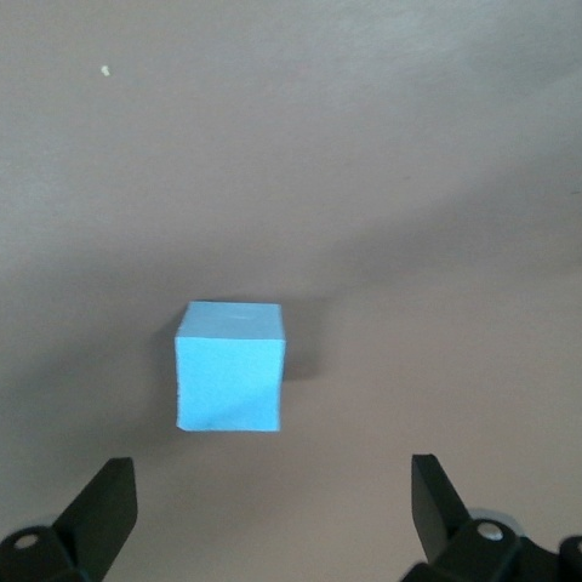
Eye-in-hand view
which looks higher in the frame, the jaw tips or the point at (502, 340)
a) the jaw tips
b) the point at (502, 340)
b
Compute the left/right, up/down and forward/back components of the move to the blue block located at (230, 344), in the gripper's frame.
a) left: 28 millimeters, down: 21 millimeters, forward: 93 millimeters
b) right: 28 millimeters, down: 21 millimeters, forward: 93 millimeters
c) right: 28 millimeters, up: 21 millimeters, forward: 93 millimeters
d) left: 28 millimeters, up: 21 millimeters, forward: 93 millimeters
d
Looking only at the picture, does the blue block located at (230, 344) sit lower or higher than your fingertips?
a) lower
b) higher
b
